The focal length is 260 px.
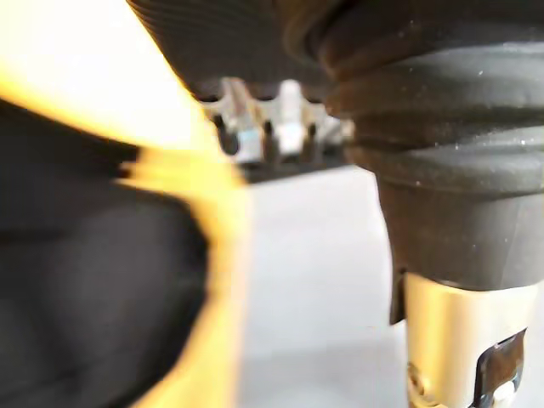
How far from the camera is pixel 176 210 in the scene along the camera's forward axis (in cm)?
14.4

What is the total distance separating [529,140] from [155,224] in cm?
14.0

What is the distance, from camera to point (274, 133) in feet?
0.40

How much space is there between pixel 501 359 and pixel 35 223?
0.490ft

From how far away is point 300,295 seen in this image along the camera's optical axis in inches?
23.69

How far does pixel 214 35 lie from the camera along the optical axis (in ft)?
0.19

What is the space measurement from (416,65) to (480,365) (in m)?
0.08

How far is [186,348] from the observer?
5.30 inches

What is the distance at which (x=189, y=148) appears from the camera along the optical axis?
0.15m

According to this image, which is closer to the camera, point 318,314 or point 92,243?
point 92,243

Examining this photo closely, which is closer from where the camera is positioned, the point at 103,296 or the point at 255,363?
the point at 103,296

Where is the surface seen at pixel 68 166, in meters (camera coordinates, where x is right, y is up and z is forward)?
(-0.084, 0.019, 0.102)

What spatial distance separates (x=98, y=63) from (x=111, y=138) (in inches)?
1.23

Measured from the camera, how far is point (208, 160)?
16.2cm

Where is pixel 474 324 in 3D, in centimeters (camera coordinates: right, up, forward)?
(4.8, -2.7, 6.3)

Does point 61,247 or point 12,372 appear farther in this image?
point 61,247

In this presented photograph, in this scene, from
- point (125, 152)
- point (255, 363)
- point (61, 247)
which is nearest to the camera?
point (61, 247)

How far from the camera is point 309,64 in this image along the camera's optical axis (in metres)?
0.06

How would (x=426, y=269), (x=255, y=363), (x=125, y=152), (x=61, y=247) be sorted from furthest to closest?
1. (x=255, y=363)
2. (x=125, y=152)
3. (x=61, y=247)
4. (x=426, y=269)

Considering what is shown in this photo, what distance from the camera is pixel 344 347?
21.29 inches

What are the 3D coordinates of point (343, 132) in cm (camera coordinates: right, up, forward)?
(2.8, 3.5, 11.1)

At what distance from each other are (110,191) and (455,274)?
0.13 meters

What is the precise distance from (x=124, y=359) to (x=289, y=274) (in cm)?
54.3
